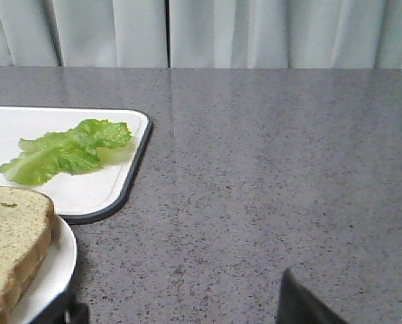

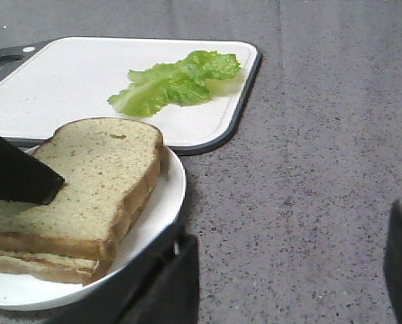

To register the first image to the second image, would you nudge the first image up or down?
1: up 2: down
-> 1
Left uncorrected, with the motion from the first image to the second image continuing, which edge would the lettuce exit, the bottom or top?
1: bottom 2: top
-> 2
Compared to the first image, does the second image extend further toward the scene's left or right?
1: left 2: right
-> 1
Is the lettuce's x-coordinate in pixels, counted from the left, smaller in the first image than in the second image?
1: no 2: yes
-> 2
